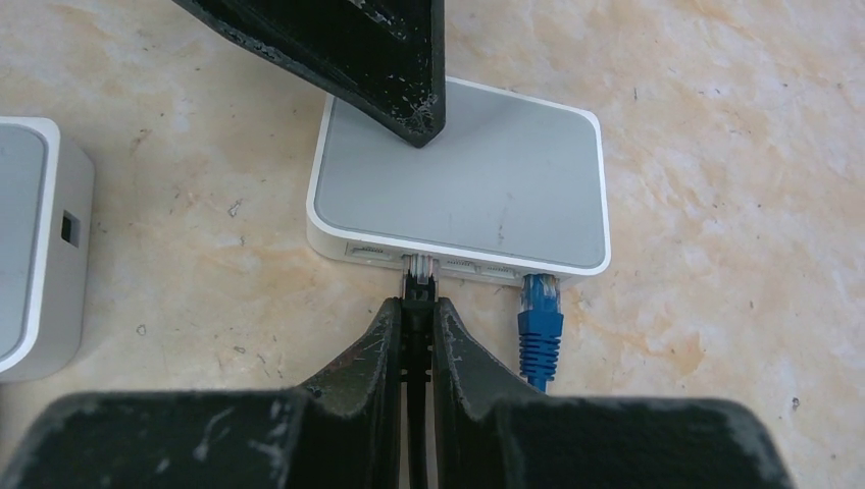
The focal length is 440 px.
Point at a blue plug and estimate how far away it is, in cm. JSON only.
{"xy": [539, 320], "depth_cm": 14.3}
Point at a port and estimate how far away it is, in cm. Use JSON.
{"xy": [70, 229], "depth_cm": 12.3}
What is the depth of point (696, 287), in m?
0.192
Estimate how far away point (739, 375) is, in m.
0.185
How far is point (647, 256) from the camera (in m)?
0.190
